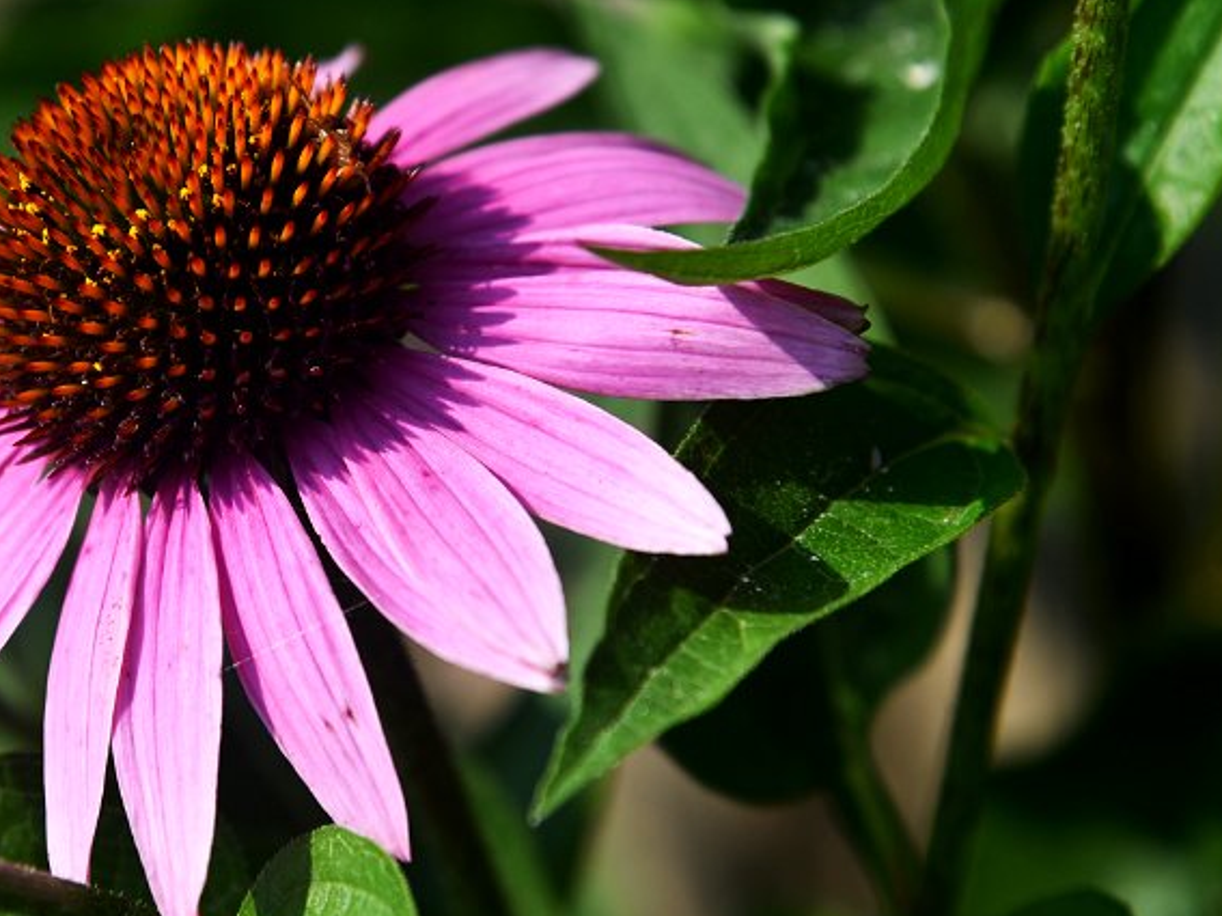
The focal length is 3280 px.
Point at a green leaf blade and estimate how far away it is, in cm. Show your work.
Position in the image: (783, 548)
Edge pixels: (537, 798), (955, 393)
Apparent size = √((955 − 537)² + (798 − 393)²) = 582 px
Real size ≈ 3.9 cm
Depth = focal length × real size / apparent size = 3280 × 3.9 / 582 = 22.0 cm
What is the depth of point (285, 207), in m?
0.242
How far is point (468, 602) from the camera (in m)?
0.219
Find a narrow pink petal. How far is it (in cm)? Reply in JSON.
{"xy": [171, 703], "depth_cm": 22.2}
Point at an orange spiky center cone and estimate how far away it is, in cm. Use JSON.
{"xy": [182, 261], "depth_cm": 24.5}
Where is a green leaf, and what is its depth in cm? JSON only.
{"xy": [889, 35], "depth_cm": 27.5}
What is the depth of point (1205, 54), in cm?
23.1
